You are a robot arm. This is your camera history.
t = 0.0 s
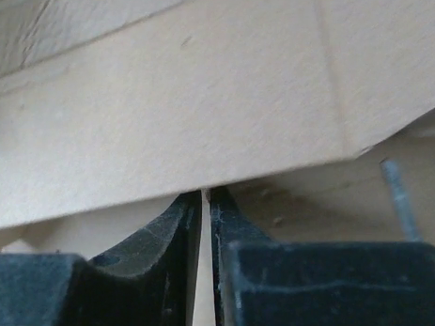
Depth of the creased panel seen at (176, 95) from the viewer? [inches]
About 4.5 inches
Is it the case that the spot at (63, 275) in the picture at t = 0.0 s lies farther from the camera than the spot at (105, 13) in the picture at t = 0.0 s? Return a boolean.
False
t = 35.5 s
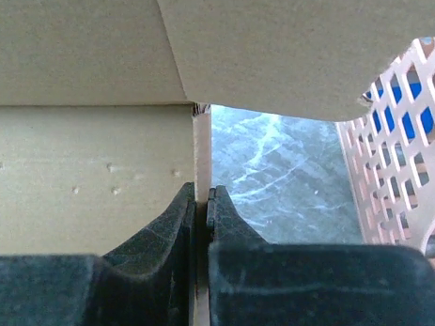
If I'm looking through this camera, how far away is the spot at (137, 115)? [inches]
About 7.8 inches
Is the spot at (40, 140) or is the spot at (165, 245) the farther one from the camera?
The spot at (40, 140)
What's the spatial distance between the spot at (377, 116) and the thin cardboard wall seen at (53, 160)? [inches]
About 7.2 inches
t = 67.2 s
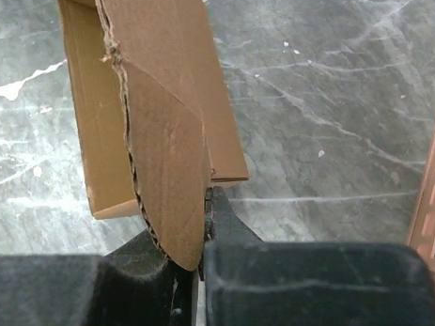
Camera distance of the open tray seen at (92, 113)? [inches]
About 10.2 inches
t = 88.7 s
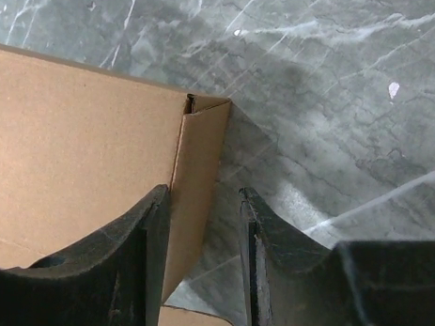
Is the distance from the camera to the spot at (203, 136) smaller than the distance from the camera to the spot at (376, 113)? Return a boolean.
False
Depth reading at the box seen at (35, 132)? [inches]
About 6.8 inches
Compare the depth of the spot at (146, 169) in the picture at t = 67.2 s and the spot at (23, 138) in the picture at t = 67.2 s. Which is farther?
The spot at (23, 138) in the picture at t = 67.2 s
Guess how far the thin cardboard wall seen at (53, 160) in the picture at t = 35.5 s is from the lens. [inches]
About 7.4 inches
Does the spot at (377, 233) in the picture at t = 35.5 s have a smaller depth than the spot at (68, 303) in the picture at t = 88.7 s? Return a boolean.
False
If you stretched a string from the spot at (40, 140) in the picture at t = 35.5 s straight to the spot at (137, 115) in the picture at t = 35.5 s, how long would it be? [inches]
About 2.0 inches
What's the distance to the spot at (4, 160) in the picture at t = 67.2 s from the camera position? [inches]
About 12.1 inches
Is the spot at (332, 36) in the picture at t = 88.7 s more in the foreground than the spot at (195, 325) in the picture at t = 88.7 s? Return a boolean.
True
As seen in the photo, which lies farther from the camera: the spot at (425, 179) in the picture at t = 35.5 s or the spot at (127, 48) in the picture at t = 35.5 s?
The spot at (425, 179) in the picture at t = 35.5 s
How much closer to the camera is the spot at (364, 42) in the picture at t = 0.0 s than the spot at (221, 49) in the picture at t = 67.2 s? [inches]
8.3 inches
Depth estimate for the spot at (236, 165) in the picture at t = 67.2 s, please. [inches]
About 9.1 inches
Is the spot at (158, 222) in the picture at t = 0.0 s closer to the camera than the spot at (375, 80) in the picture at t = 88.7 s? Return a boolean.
True
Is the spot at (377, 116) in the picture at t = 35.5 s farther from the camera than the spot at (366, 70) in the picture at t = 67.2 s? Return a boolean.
False
